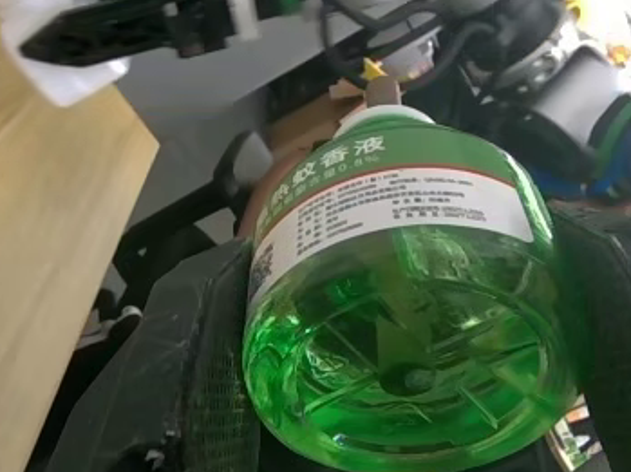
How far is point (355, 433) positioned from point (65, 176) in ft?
1.37

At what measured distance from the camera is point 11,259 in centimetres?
39.5

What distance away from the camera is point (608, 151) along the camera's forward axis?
387 mm

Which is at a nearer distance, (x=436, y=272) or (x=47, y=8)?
(x=436, y=272)

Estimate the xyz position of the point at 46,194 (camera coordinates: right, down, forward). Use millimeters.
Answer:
(-164, -26, 446)

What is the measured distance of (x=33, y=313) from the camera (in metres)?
0.40

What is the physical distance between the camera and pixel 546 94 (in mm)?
395

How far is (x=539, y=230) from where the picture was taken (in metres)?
0.08

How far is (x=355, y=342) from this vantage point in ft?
0.29

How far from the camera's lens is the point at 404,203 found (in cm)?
8.3

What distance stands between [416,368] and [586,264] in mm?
24

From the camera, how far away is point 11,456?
34.6 cm

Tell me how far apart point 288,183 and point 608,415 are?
0.162 ft

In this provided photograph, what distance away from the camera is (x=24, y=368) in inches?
14.76

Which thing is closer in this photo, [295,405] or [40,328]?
[295,405]

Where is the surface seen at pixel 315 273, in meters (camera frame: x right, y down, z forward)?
(0.000, 0.004, 0.081)

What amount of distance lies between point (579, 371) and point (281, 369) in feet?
0.12

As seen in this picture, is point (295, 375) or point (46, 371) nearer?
point (295, 375)

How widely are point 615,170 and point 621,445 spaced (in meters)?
0.34

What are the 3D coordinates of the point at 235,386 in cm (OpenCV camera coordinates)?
(-0.9, 1.8, 8.5)
